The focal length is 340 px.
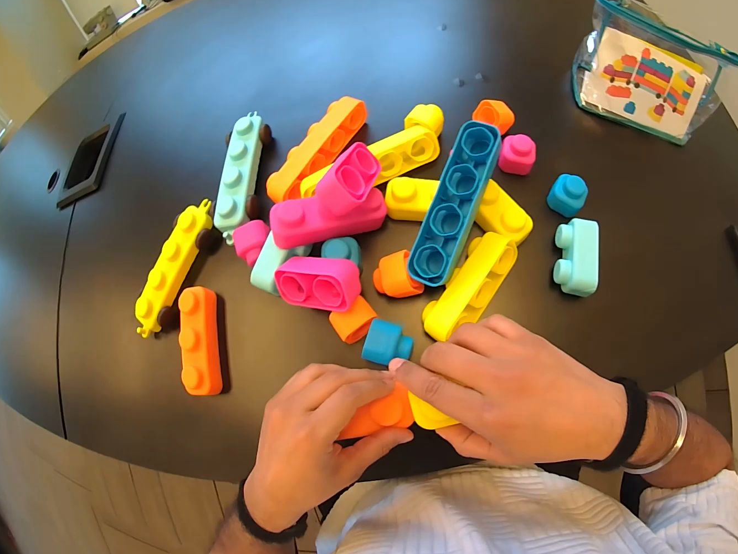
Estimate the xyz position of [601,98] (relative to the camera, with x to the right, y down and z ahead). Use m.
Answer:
(0.348, -0.281, 0.386)

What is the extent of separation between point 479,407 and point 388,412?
0.093 metres

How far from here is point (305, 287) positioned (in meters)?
0.344

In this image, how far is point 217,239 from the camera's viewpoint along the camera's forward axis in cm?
44.2

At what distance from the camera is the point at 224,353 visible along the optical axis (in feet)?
1.348

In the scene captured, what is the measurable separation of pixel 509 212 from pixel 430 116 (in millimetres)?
165

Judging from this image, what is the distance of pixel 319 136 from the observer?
419 mm

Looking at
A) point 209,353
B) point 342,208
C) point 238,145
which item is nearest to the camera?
point 342,208

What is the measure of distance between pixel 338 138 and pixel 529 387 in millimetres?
383

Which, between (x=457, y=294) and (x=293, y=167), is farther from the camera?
(x=293, y=167)

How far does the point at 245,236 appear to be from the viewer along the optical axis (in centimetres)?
39.5

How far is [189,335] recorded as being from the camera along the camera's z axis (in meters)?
0.375

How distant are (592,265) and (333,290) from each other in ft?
0.925

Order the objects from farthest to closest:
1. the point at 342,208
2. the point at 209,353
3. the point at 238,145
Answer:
the point at 238,145
the point at 209,353
the point at 342,208

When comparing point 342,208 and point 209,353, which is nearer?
point 342,208

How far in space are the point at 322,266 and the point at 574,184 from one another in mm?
311

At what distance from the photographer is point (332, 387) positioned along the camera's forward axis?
0.237 metres

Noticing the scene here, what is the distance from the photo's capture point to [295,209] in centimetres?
35.4

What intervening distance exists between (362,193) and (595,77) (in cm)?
41.7

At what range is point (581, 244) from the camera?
0.331m

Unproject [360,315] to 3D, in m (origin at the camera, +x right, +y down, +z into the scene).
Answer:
(-0.010, 0.040, 0.353)

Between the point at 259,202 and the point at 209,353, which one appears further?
the point at 259,202

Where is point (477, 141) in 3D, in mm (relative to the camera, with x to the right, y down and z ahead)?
(119, -154, 352)
